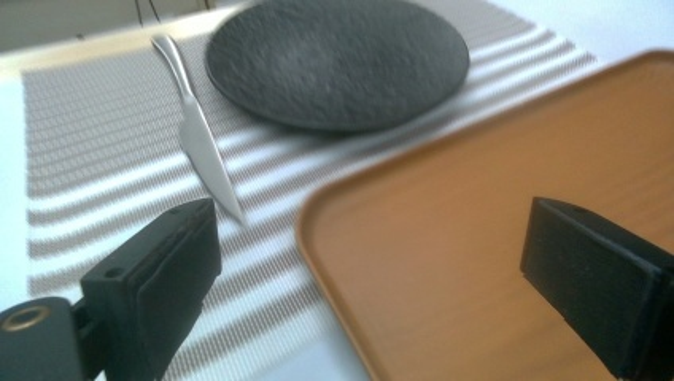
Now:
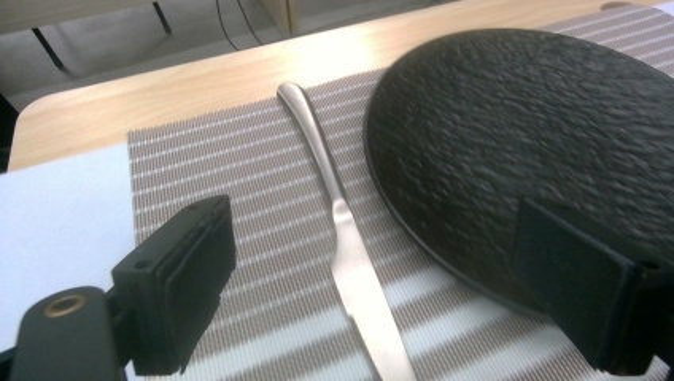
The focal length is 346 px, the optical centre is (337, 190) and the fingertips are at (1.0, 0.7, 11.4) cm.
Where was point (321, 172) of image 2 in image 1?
[179, 83]
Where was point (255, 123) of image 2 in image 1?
[131, 60]
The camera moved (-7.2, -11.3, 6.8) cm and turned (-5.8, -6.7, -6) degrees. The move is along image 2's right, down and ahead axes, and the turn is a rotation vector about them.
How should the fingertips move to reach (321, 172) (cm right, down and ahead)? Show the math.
In image 1: (179, 83)
Lens distortion: small
Corrected for the turn = (179, 83) rotated by (5.8, 6.7, 6) degrees = (234, 35)
Parallax in y = 35 − 172 = -137 px
Pixels from centre = 35 − 190 = -155 px
Depth = (focal length × move down − pixels from centre × move ahead) / parallax = (346 × (-11.3) − (-155) × 6.8) / (-137) = (-3909.8 − (-1054)) / (-137) = -2855.8 / (-137) = 20.8 cm
Right of the camera = (x − centre x) × depth / focal length = (321 − 337) × 20.8 / 346 = -1.0 cm
Down from the camera = (y − centre y) × depth / focal length = (172 − 190) × 20.8 / 346 = -1.1 cm
From the fingertips = (right, down, depth) − fingertips = (-1.0, -1.1, 20.8) − (1.0, 0.7, 11.4) = (-2.0, -1.8, 9.4) cm
Would closing now pinch that exact spot? no
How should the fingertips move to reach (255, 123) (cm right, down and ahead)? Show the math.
In image 1: (131, 60)
Lens distortion: small
Corrected for the turn = (131, 60) rotated by (5.8, 6.7, 6) degrees = (190, 9)
Parallax in y = 9 − 123 = -114 px
Pixels from centre = 9 − 190 = -181 px
Depth = (focal length × move down − pixels from centre × move ahead) / parallax = (346 × (-11.3) − (-181) × 6.8) / (-114) = (-3909.8 − (-1230.8)) / (-114) = -2679 / (-114) = 23.5 cm
Right of the camera = (x − centre x) × depth / focal length = (255 − 337) × 23.5 / 346 = -5.6 cm
Down from the camera = (y − centre y) × depth / focal length = (123 − 190) × 23.5 / 346 = -4.6 cm
From the fingertips = (right, down, depth) − fingertips = (-5.6, -4.6, 23.5) − (1.0, 0.7, 11.4) = (-6.6, -5.3, 12.1) cm
Would closing now pinch that exact spot? no
